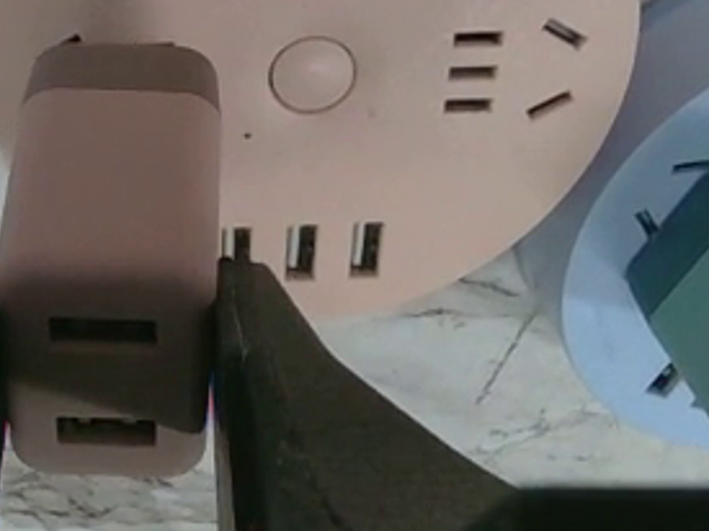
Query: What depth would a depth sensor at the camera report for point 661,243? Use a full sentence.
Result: The picture puts point 661,243 at a depth of 21.5 cm.
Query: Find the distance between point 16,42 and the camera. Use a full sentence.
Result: The distance from the camera to point 16,42 comes out to 16.9 cm.
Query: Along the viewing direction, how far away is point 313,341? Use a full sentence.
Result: Point 313,341 is at a depth of 11.2 cm.
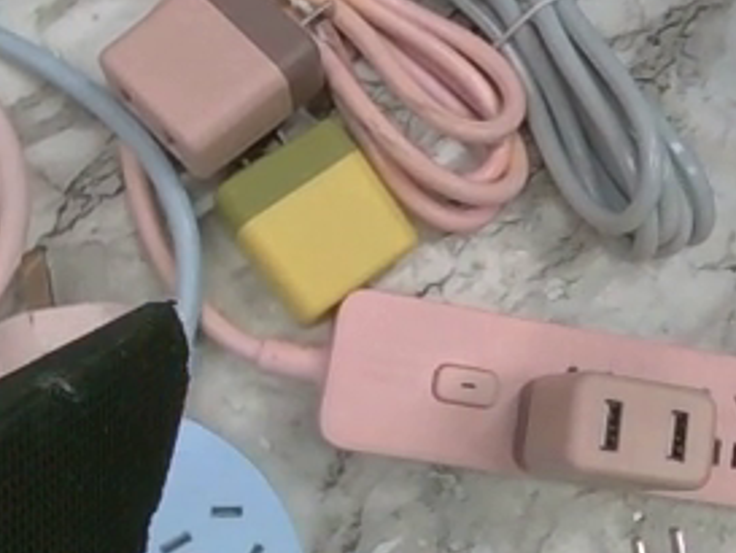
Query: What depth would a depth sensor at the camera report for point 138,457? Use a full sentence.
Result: The picture puts point 138,457 at a depth of 13.9 cm.
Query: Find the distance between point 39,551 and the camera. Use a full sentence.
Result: The distance from the camera to point 39,551 comes out to 11.4 cm.
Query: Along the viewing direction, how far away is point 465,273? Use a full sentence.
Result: Point 465,273 is at a depth of 36.1 cm.
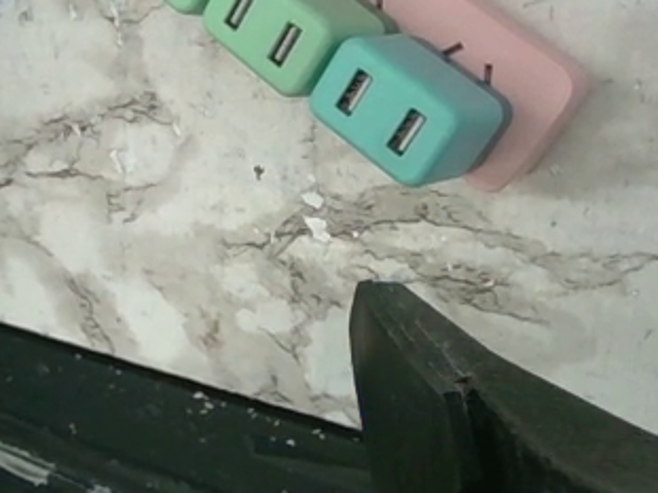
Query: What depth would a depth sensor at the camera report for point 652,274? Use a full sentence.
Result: The picture puts point 652,274 at a depth of 29.0 cm.
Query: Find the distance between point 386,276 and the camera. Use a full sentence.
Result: The distance from the camera to point 386,276 comes out to 33.2 cm.
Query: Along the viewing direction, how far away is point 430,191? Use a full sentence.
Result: Point 430,191 is at a depth of 31.8 cm.
